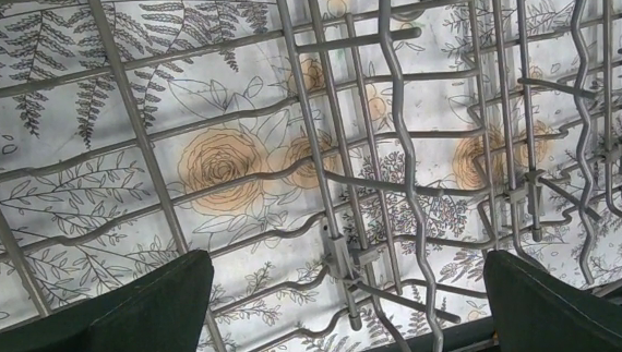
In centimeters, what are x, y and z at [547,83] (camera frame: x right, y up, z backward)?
(12.2, 4.8, -23.3)

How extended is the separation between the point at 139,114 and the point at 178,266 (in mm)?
87

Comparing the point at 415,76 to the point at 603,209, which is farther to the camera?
the point at 603,209

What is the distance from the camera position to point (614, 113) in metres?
0.299

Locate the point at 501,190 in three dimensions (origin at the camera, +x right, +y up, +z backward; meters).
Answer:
(0.117, -0.009, -0.278)

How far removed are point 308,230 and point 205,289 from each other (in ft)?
0.322

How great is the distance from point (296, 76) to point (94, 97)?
81 millimetres

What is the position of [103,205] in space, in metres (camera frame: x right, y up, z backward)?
(-0.085, -0.013, -0.202)

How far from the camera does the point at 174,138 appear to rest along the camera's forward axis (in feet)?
0.677

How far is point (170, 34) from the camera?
197 mm

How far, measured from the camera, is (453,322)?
0.288 meters

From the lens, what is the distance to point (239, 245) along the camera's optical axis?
219 mm

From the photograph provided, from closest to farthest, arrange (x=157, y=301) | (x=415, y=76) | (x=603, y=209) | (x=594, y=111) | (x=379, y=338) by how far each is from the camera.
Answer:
1. (x=157, y=301)
2. (x=415, y=76)
3. (x=379, y=338)
4. (x=594, y=111)
5. (x=603, y=209)

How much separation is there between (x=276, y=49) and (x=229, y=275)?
108 mm

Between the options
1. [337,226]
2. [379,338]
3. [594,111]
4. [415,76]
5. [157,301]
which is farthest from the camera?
[594,111]

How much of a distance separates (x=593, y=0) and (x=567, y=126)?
0.077 m

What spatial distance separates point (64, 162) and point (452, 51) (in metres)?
0.187

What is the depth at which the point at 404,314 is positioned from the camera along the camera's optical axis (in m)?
0.273

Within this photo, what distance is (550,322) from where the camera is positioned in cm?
9.4

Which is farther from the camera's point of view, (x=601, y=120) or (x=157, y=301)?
(x=601, y=120)

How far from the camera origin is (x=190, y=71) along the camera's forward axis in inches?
7.99

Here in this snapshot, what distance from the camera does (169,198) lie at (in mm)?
204

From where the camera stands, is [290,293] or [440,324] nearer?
[290,293]
